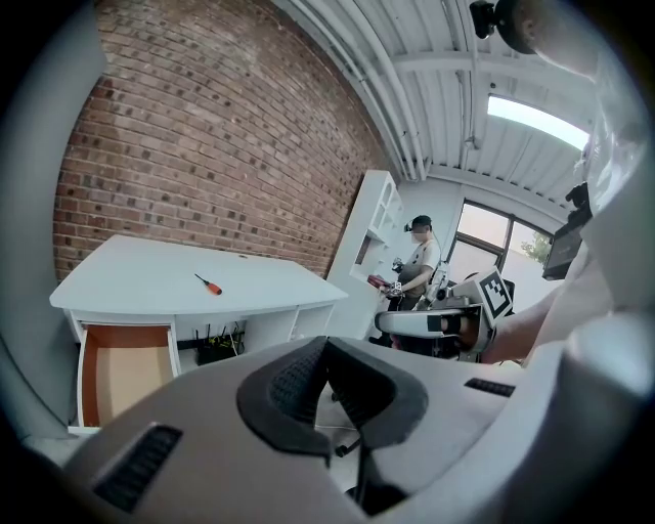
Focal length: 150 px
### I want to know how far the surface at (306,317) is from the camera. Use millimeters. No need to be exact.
Around 1076 millimetres

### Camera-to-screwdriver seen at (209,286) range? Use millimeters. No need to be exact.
Around 436 millimetres

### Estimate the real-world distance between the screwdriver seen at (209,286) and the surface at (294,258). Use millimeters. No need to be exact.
Around 943 millimetres

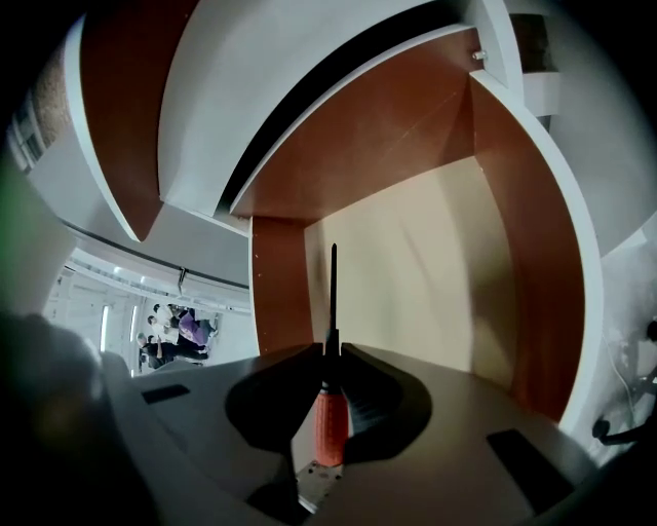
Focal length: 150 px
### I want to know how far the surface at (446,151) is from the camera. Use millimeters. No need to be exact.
Around 107 millimetres

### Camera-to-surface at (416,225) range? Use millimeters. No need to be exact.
Around 137 millimetres

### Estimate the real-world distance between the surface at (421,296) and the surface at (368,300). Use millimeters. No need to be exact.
Around 56 millimetres

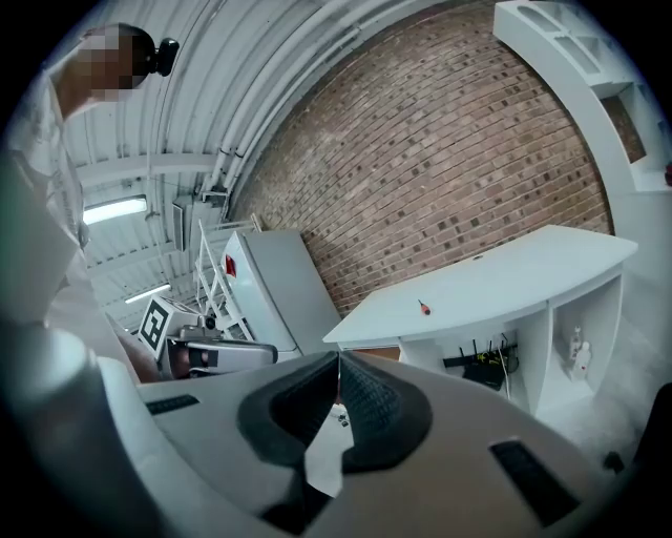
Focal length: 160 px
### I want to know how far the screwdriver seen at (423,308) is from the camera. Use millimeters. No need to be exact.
Around 509 millimetres

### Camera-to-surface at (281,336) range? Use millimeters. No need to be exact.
Around 929 millimetres

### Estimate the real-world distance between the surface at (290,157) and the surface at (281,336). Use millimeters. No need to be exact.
Around 1528 millimetres

